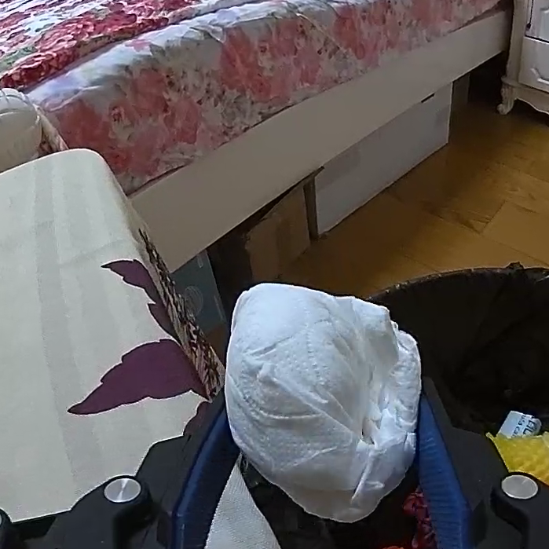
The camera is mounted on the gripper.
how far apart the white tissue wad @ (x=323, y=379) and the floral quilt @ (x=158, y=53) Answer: 0.617 metres
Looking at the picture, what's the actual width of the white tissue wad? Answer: 0.042 metres
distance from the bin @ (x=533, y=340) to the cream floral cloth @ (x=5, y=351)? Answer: 0.308 metres
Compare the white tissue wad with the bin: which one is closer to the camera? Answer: the white tissue wad
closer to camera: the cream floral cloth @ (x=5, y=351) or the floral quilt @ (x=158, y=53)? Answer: the cream floral cloth
